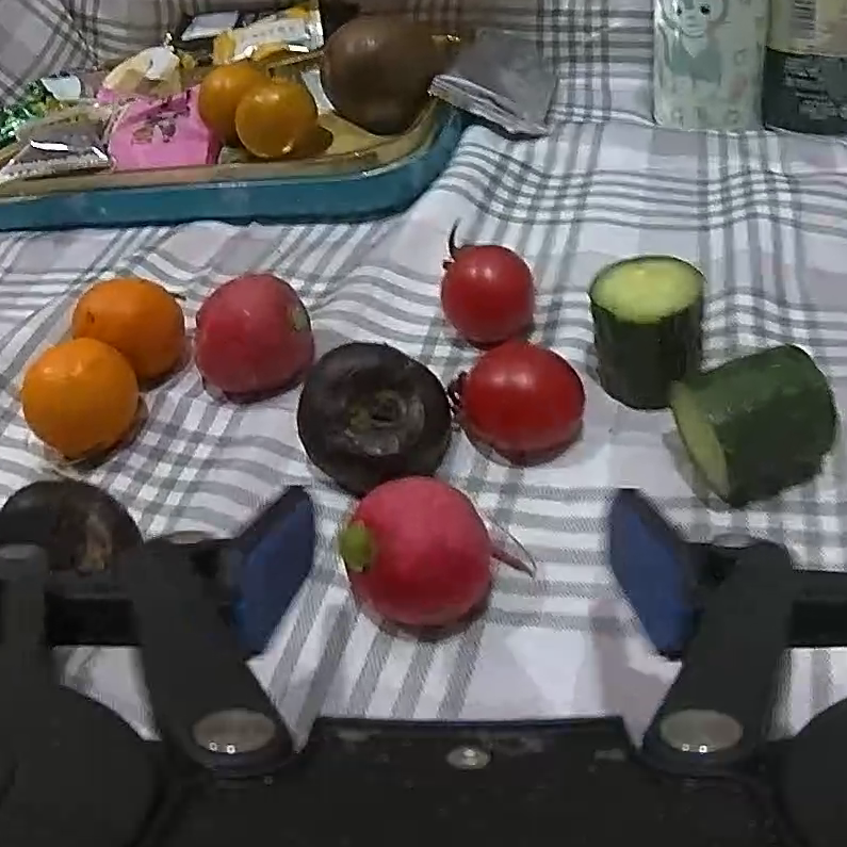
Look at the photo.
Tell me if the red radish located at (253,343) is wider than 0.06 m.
No.

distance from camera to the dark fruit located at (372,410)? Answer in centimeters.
23.0 cm from the camera.

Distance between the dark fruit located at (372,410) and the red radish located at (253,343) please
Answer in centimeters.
I get 5.6 cm.

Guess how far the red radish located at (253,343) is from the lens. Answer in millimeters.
Roughly 259 mm from the viewpoint.

